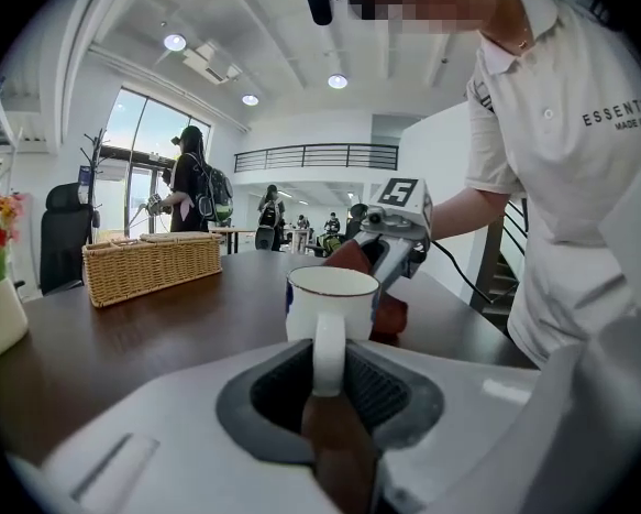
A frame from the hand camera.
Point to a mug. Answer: (329, 301)
